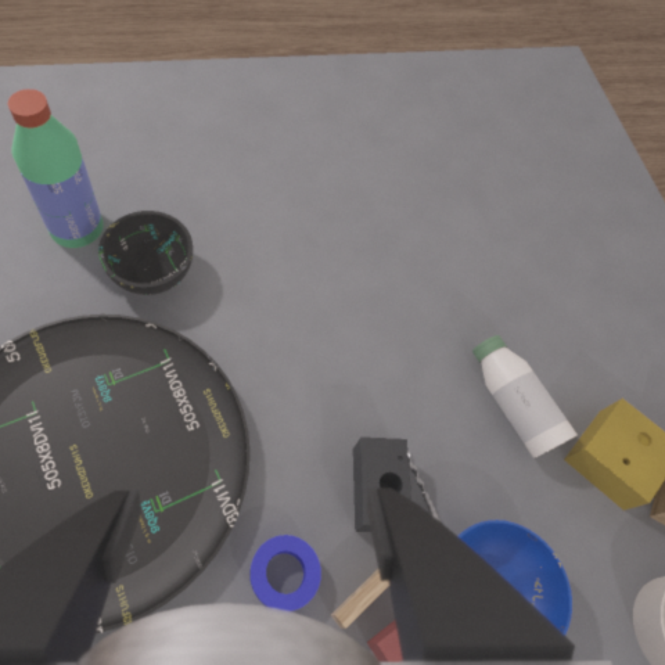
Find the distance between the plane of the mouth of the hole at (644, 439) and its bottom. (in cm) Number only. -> 0.5
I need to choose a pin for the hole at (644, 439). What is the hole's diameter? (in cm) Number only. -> 1.3
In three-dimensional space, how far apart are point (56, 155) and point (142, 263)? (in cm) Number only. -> 13.8
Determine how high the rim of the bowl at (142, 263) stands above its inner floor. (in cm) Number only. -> 4.1
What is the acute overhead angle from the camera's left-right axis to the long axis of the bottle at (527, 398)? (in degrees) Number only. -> 62
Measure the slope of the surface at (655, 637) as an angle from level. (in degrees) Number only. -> 90
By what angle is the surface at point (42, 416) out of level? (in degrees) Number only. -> 0
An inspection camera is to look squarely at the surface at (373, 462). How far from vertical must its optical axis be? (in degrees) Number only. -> 0
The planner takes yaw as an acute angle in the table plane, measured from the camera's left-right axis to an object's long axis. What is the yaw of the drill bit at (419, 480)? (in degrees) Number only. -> 68
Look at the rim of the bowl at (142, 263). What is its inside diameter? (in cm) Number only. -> 8.1
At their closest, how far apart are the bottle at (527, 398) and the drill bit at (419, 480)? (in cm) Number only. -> 9.8
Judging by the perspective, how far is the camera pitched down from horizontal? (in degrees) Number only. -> 62
